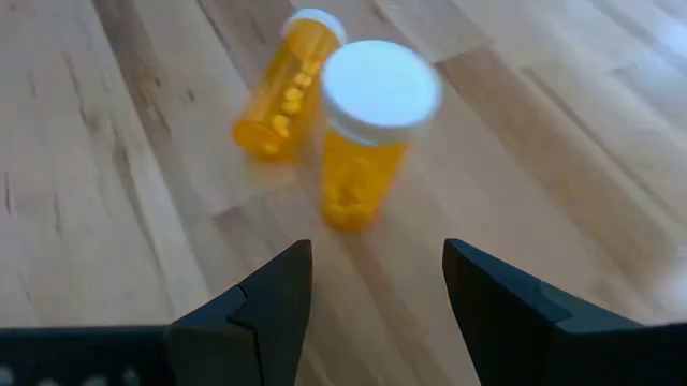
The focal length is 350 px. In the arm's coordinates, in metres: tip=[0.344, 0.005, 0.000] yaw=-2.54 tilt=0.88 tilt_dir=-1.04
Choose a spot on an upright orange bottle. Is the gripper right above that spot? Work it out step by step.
Upright orange bottle: pixel (365, 135)
Spot straight below the gripper: (378, 266)
Offset right in the picture ≈ -0.011 m
Offset up in the picture ≈ 0.012 m
Picture right, in the arm's axes = (cos(yaw), sin(yaw)) = (cos(-2.54), sin(-2.54)) = (-0.824, -0.566)
Picture up, in the arm's axes = (-sin(yaw), cos(yaw)) = (0.566, -0.824)
Move = offset right · picture right + offset up · picture up = -0.011 · (-0.824, -0.566) + 0.012 · (0.566, -0.824) = (0.016, -0.004) m
Target = tip + move = (0.344, 0.005) + (0.016, -0.004) = (0.360, 0.001) m
Length of the move = √(0.016² + (-0.004)²) = 0.016 m
Lined up (within 0.02 m)? 0.016 < 0.02, so yes
